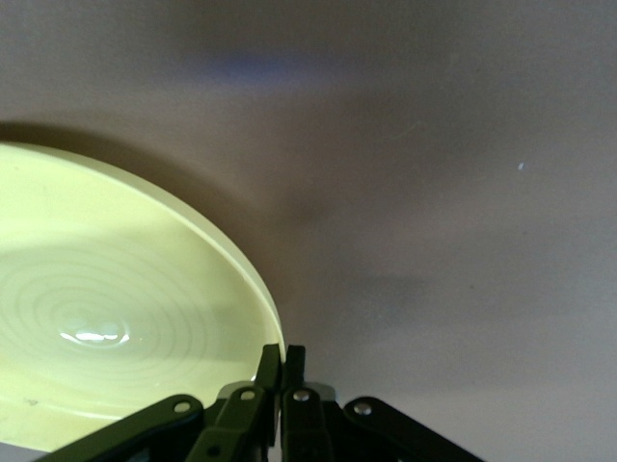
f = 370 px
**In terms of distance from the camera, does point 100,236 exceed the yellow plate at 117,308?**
no

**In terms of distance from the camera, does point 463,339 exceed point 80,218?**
yes

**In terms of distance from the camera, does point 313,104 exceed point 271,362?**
no

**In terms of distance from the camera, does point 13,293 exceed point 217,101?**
yes

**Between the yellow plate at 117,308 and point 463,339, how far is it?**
The distance is about 15.5 centimeters.

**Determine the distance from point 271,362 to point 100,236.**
Looks like 7.8 centimeters.

